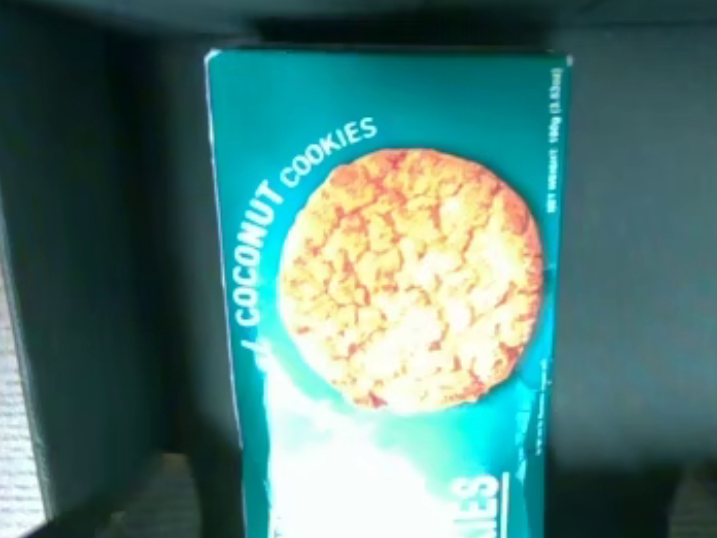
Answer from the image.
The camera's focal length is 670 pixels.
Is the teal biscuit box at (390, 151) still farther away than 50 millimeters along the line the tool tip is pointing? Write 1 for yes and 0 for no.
1

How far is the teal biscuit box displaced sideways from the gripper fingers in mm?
left: 8 millimeters

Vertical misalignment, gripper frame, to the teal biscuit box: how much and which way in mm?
up: 29 millimeters

